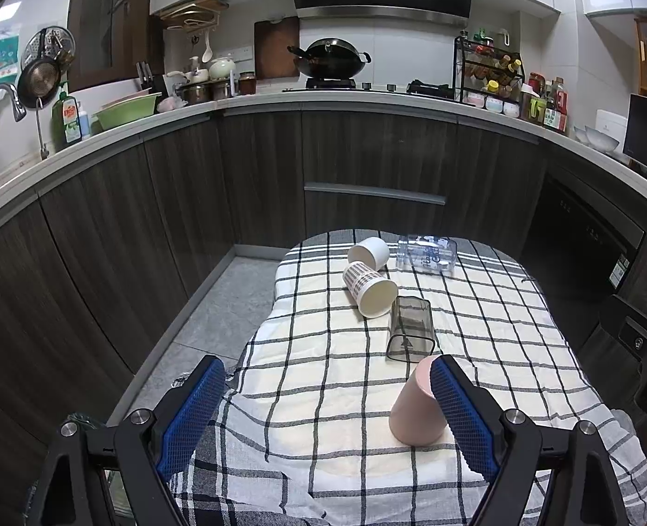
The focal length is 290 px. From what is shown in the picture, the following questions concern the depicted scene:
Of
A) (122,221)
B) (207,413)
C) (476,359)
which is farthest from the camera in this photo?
(122,221)

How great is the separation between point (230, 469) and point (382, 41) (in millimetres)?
1789

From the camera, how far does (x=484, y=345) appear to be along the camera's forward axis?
415 mm

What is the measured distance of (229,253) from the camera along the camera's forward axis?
1430 millimetres

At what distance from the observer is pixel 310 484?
24.8 centimetres

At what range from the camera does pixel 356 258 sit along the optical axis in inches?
22.09

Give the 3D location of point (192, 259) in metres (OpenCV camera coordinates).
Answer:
(-0.549, -0.020, 1.113)

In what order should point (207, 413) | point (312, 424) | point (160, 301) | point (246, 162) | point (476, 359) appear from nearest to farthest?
point (207, 413) < point (312, 424) < point (476, 359) < point (160, 301) < point (246, 162)

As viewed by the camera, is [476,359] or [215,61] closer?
[476,359]

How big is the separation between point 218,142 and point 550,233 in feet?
4.70

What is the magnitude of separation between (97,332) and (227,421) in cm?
66.4

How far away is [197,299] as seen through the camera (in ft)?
3.92

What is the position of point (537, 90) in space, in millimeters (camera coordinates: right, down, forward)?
(1045, -882, 915)

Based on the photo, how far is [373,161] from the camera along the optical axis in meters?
1.08

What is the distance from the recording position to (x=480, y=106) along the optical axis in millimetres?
1054

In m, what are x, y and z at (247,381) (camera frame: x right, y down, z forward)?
(-0.108, 0.165, 0.368)

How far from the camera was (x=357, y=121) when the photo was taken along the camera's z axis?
3.275 ft

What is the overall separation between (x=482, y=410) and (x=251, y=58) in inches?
74.54

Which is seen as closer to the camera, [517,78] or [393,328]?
[393,328]

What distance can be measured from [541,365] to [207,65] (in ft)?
6.58

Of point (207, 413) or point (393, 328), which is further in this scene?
point (393, 328)

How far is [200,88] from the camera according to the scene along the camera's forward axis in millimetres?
1347

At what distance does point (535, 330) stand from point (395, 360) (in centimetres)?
30.5
